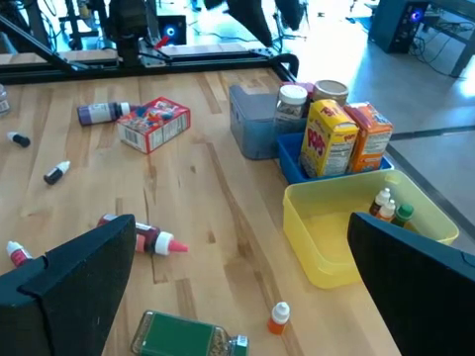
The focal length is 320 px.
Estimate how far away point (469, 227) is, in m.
1.56
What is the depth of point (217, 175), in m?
0.53
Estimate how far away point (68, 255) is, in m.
0.07
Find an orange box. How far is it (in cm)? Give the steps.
Location: (374, 125)
Edges: (367, 103), (371, 170)
Span in the image = sqrt((371 - 367)^2 + (170 - 103)^2) = 67 px
Actual span: about 9.7 cm
Distance = focal length * actual span / span in the image = 320 * 9.7 / 67 = 46.3 cm
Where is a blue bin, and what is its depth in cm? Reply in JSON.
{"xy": [291, 141], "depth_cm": 52.7}
